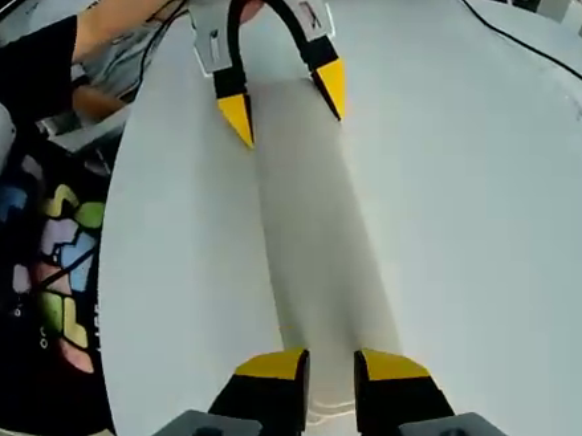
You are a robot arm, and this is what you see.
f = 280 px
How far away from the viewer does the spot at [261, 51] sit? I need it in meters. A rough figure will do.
Estimated at 0.30 meters.
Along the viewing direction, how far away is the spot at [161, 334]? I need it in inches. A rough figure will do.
About 7 inches from the camera.
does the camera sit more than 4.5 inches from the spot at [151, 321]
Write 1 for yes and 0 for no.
1
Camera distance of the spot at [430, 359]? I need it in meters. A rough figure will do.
Roughly 0.14 meters from the viewpoint.
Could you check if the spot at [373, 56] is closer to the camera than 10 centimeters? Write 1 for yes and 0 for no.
0
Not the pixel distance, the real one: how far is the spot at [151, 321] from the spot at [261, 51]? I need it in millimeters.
Estimated: 314 millimeters.
